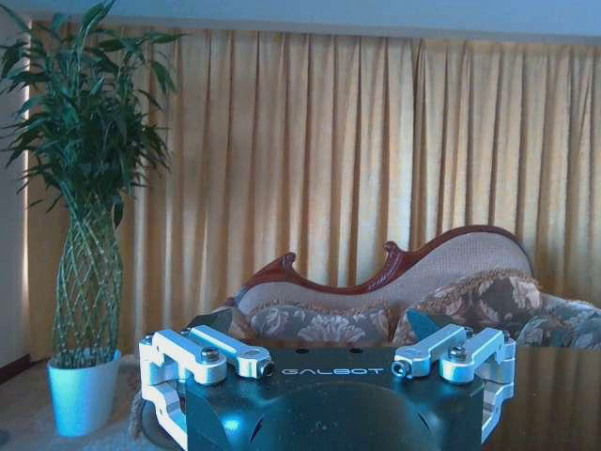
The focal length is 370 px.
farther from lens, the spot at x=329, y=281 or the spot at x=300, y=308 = The spot at x=329, y=281.
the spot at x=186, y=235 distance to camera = 2.58m.
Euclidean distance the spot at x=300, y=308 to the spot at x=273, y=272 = 0.31m.
